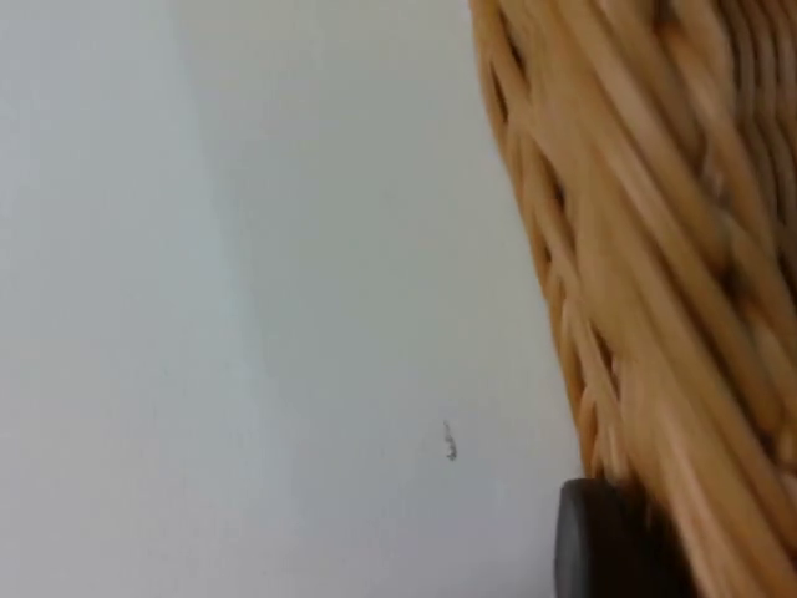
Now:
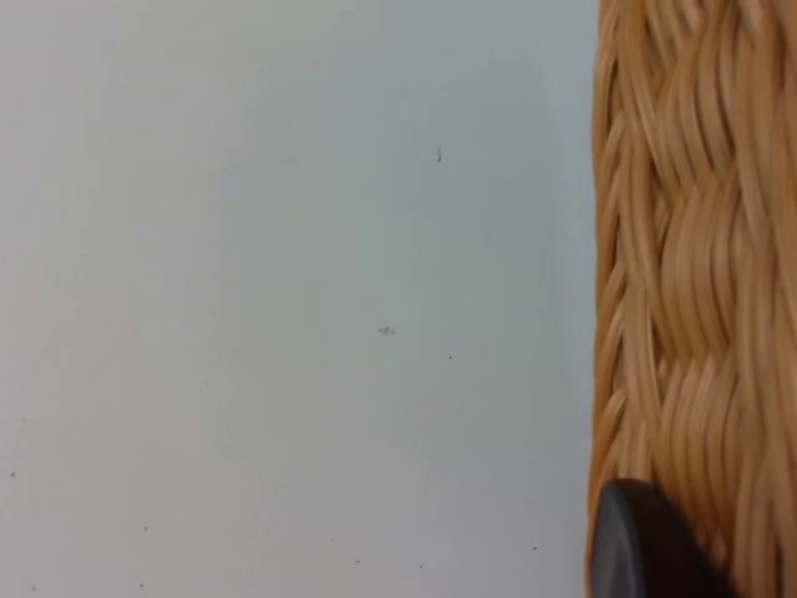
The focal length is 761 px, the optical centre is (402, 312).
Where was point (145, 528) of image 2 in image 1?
out of view
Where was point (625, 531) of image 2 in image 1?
on the gripper
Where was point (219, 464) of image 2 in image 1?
out of view
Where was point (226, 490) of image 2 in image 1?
out of view
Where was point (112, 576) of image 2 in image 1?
out of view
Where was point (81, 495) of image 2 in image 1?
out of view
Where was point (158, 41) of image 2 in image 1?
out of view
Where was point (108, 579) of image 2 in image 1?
out of view
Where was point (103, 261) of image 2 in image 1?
out of view
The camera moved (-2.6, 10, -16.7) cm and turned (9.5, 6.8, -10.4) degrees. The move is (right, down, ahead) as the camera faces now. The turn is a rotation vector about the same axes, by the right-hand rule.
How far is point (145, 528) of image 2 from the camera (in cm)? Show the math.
Match in image 1: out of view, so can't triangulate
Depth ~ 22.8 cm
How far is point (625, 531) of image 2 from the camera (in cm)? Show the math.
Match in image 1: it moves with the camera, so can't triangulate
Depth ~ 10.1 cm
